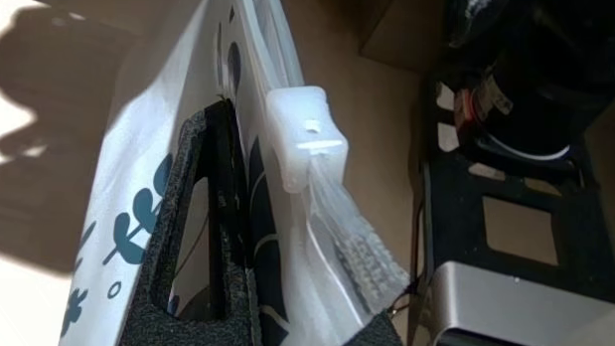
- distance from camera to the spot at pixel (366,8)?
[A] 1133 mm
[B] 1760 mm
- [B]
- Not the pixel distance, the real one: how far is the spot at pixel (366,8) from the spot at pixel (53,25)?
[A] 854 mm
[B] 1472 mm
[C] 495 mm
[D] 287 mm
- [B]
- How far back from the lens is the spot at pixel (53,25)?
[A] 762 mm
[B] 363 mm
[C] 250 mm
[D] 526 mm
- [B]
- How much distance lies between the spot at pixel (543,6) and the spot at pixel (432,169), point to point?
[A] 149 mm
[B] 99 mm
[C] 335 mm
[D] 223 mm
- [A]
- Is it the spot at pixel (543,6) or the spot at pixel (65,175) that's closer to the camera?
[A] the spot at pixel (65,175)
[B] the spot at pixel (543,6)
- [A]
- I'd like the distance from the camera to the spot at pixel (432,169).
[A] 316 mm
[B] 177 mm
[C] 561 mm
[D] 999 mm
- [C]
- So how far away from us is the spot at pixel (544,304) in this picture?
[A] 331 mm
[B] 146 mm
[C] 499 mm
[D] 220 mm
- [C]
